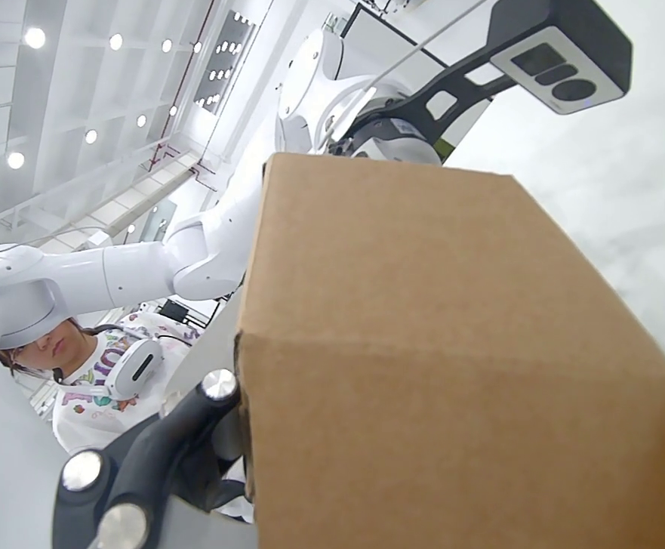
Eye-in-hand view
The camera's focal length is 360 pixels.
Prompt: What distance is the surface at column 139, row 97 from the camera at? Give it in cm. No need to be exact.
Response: 519

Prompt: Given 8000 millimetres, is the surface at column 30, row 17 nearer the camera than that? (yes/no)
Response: Yes.

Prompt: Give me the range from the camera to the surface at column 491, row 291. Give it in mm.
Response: 78

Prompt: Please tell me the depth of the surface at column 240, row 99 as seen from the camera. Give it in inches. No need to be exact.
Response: 202

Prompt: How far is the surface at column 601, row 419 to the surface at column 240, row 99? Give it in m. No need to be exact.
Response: 5.87

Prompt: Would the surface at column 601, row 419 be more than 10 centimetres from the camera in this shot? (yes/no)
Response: No.

